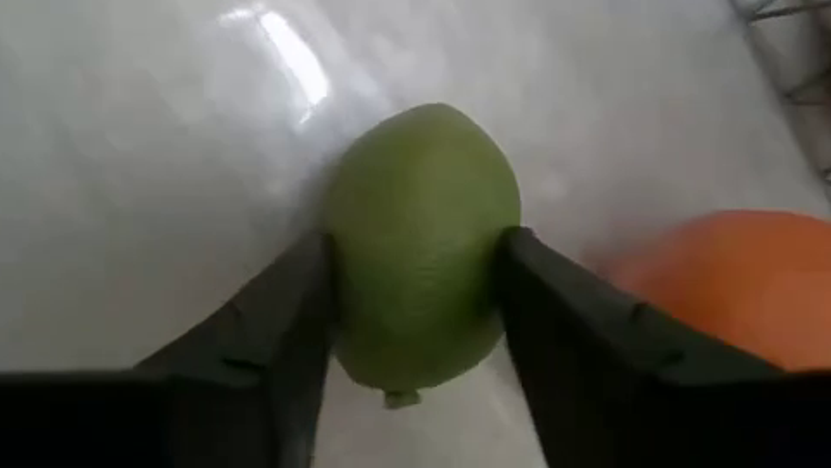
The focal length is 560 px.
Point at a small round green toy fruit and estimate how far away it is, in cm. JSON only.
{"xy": [420, 204], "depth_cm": 10.6}
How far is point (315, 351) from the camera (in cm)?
8.2
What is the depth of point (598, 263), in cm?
16.0
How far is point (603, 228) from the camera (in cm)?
16.1
